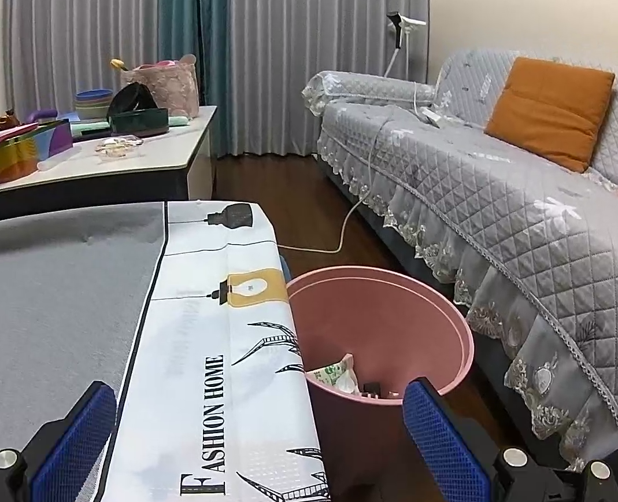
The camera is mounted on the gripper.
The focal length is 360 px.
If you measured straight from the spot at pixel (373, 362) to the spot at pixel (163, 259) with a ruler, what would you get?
approx. 36 cm

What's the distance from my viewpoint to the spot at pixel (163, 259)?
approx. 41 cm

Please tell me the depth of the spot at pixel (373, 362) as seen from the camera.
approx. 55 cm

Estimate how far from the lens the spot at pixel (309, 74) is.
approx. 214 cm

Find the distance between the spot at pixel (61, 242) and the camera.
approx. 43 cm

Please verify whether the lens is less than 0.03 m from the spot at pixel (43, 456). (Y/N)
N

